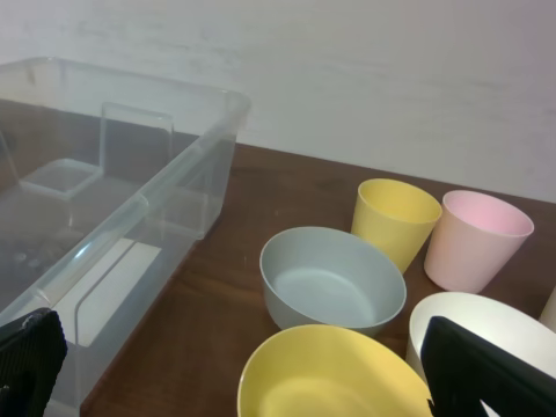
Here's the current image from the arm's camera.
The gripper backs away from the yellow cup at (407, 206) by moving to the left.
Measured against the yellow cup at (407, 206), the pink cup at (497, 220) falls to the right in the image.
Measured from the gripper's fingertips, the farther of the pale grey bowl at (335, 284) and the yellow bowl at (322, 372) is the pale grey bowl.
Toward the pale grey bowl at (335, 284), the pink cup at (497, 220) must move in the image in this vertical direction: down.
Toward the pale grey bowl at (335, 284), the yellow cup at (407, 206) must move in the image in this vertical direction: down.
